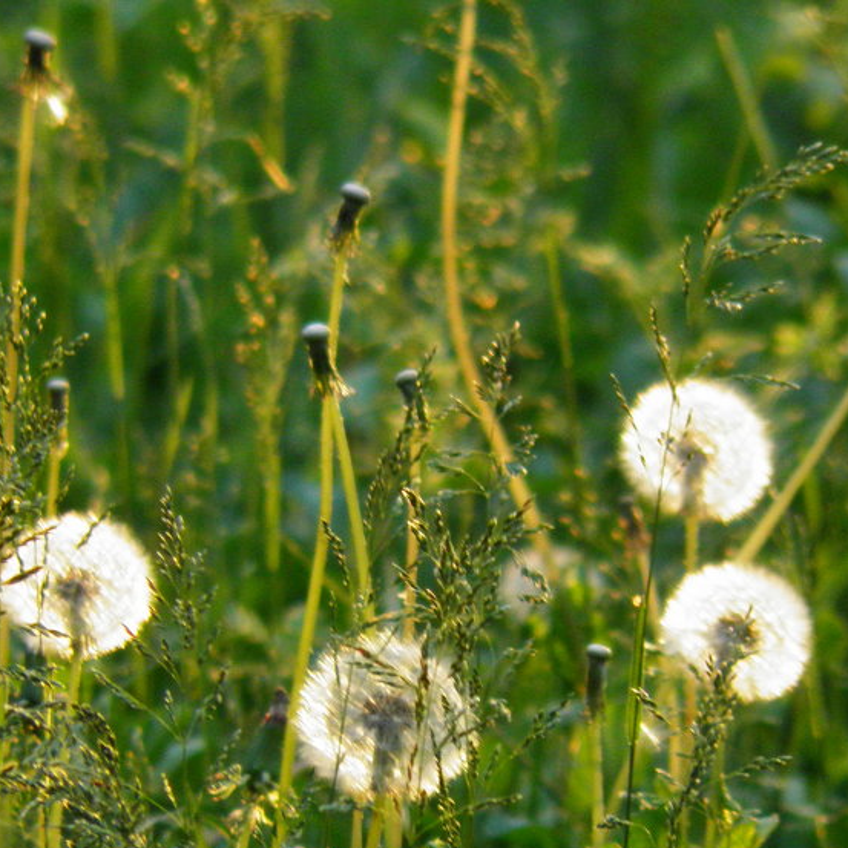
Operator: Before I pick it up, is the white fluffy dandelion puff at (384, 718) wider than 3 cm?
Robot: yes
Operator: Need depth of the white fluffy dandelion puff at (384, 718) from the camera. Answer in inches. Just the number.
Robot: 24.9
